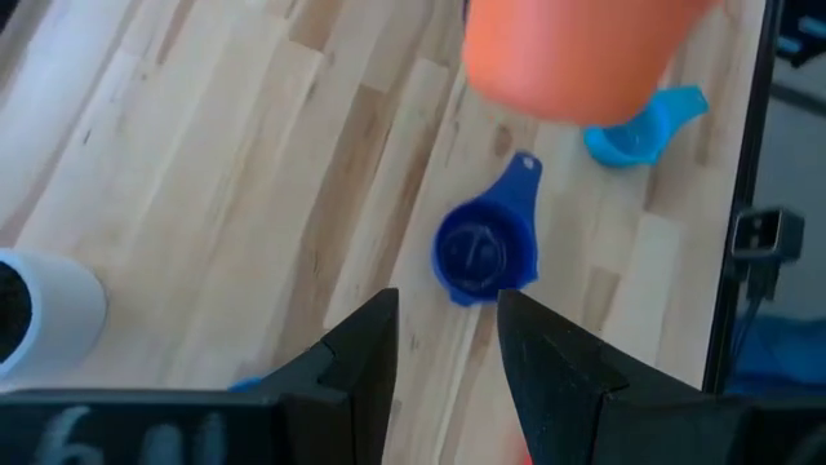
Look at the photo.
1. The gripper tips — how far from the small blue cup at [629, 144]? No need to be exact.
38 cm
